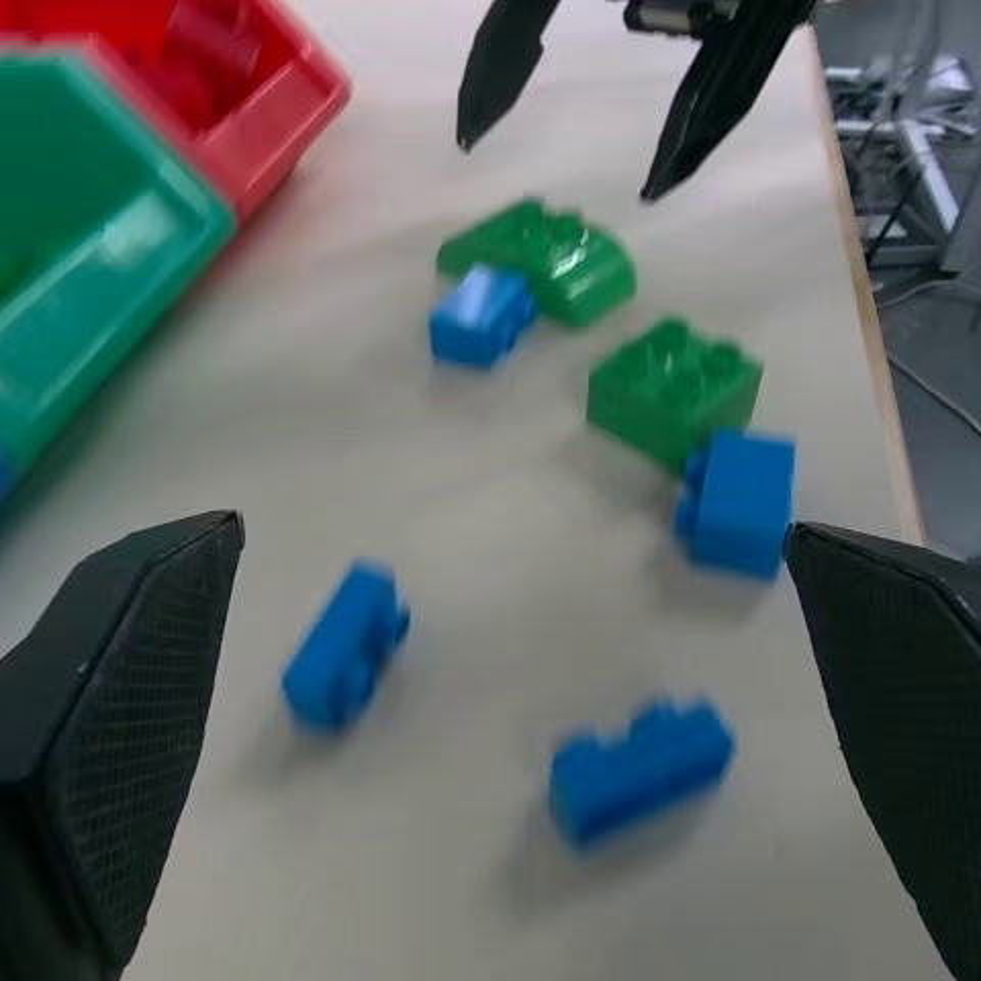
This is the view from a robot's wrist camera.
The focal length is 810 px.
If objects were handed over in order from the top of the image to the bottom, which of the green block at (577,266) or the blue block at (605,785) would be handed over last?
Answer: The blue block.
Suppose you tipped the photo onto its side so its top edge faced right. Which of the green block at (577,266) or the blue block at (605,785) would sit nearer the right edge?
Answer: The green block.
